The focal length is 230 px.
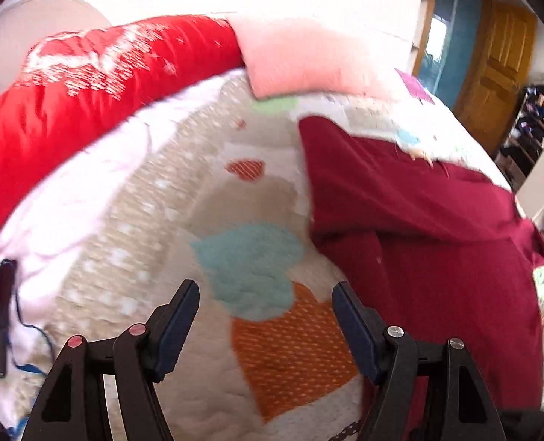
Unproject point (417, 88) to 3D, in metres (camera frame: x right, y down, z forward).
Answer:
(0.504, -0.459, 0.588)

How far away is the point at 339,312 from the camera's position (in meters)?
0.101

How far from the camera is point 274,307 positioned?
0.161 meters

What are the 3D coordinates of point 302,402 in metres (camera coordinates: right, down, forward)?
(0.021, 0.117, 0.114)

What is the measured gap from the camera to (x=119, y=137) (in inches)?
12.41

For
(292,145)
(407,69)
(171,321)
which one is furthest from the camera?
(407,69)

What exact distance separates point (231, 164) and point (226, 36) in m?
0.451

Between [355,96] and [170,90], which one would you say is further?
[355,96]

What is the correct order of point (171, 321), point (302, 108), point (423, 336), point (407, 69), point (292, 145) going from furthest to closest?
point (407, 69) → point (302, 108) → point (292, 145) → point (423, 336) → point (171, 321)

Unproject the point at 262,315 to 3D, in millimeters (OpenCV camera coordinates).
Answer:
(-6, 68, 157)

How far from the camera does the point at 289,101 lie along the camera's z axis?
38.6cm

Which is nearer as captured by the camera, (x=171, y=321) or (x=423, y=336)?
(x=171, y=321)

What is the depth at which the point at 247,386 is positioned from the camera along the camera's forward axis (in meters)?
0.120

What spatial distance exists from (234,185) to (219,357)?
17.0 centimetres

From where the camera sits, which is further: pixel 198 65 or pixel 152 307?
pixel 198 65

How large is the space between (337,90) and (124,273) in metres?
0.500

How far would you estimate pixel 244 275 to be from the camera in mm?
178

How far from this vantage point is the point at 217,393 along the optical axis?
11.5 cm

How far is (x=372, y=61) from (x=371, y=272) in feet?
1.596

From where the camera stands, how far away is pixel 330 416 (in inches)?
4.24

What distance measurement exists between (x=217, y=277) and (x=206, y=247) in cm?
3.1

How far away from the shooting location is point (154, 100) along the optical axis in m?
0.378

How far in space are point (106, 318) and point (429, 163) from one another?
448 mm
